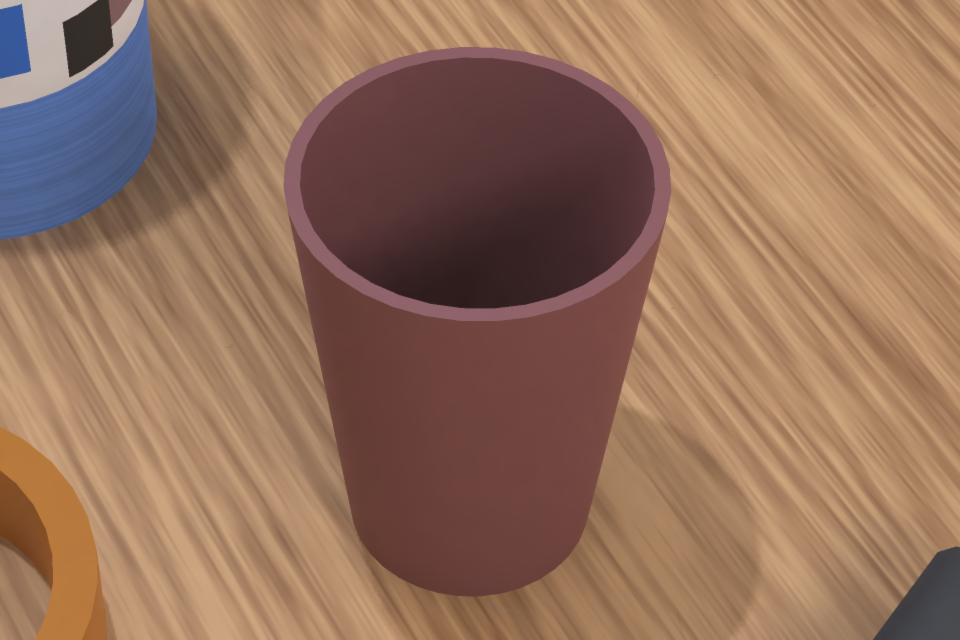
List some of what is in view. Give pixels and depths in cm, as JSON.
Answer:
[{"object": "cup", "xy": [474, 226], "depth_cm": 55.7}]

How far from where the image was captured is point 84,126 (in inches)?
24.17

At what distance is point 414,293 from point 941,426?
0.390ft

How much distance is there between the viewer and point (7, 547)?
0.568 m

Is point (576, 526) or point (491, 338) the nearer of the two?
point (491, 338)

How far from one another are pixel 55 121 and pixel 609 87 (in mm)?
143

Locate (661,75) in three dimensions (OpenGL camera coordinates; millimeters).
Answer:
(44, 59, -667)

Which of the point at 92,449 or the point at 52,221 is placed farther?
the point at 52,221

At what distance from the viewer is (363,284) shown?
490 millimetres

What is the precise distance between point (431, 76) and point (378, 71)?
0.011 meters

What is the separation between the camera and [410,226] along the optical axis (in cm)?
55.3

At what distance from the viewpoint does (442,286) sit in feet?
1.859

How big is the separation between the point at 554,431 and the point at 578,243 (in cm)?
4.6

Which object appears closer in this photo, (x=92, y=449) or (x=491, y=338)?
(x=491, y=338)

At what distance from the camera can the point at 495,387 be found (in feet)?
1.645

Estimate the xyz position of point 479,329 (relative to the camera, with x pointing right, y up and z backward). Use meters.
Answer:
(0.000, -0.002, -0.487)

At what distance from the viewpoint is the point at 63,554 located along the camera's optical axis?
0.537 m

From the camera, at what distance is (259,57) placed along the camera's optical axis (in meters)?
0.668
